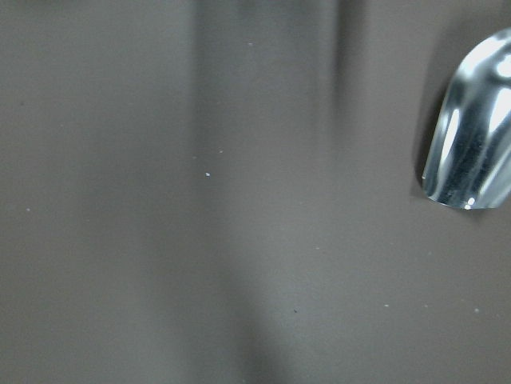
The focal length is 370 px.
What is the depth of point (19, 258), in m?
0.339
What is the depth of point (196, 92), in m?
0.325
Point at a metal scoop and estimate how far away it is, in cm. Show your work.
Position in the image: (467, 170)
Opposite edges: (466, 56), (466, 209)
Apparent size = 209 - 56 = 153 px
Actual size ≈ 12.6 cm
Depth = focal length · actual size / apparent size = 370 · 12.6 / 153 = 30.5 cm
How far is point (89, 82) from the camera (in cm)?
32.6
